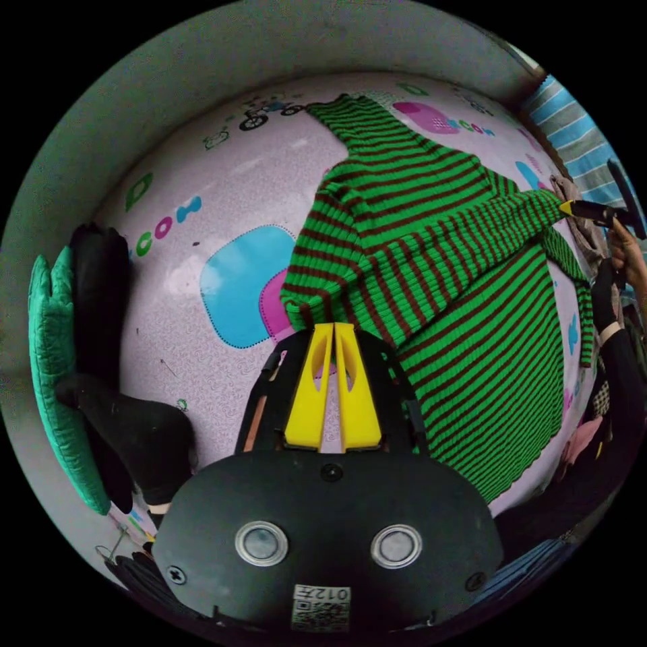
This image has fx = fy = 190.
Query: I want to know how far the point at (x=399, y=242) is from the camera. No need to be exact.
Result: I'd say 17 cm.
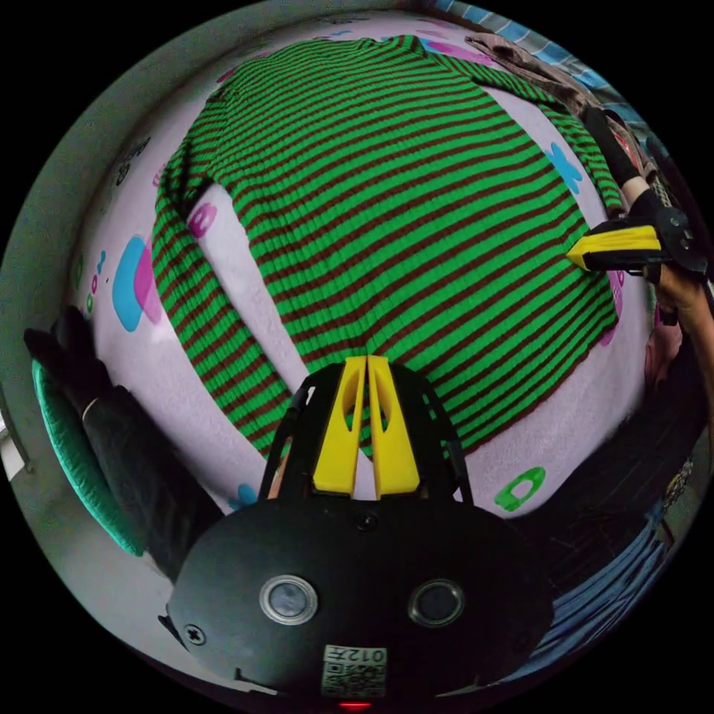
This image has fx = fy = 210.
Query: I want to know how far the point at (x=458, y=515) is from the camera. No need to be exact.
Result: I'd say 5 cm.
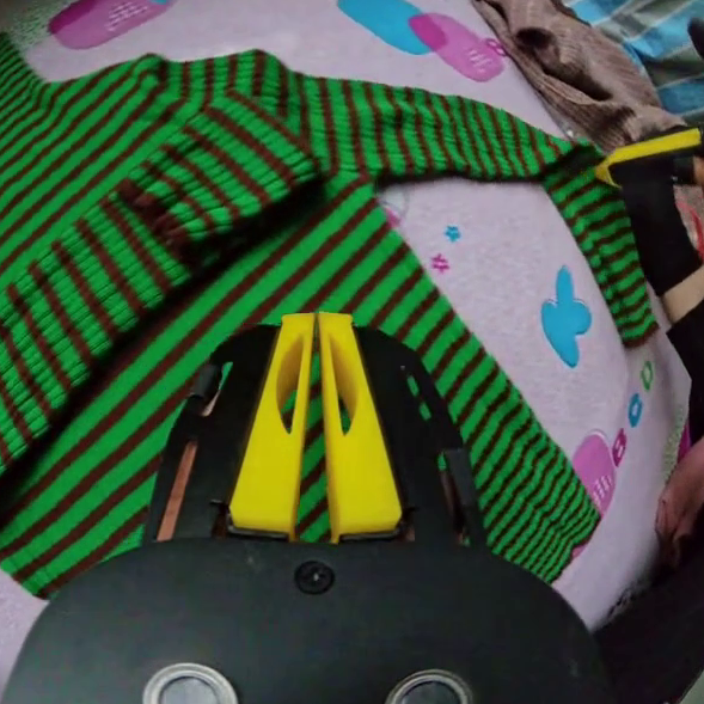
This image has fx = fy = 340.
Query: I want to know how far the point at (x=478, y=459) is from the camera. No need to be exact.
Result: I'd say 22 cm.
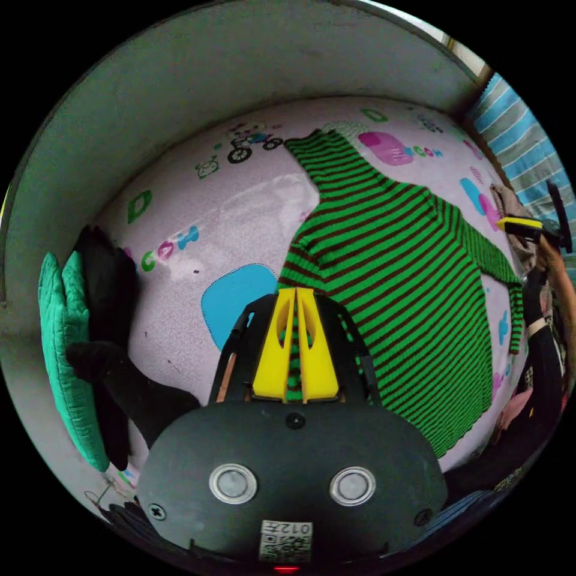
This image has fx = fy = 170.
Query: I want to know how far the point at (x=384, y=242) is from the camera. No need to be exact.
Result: I'd say 23 cm.
